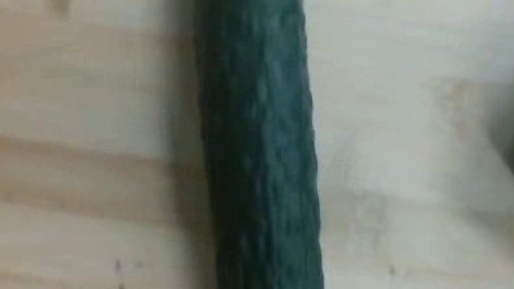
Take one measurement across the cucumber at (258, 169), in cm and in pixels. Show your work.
Real span ≈ 3.6 cm
Opposite edges: (207, 174), (316, 164)
Span in the image = sqrt((316 - 207)^2 + (174 - 164)^2) = 109 px
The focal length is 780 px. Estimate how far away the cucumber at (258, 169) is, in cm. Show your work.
Distance from the camera = focal length * real span / span in the image = 780 * 3.6 / 109 = 25.8 cm
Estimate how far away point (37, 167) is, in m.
0.279
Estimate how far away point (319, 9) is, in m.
0.293
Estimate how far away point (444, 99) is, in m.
0.289
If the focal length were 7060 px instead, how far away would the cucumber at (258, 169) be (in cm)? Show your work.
Distance from the camera = focal length * real span / span in the image = 7060 * 3.6 / 109 = 233.2 cm
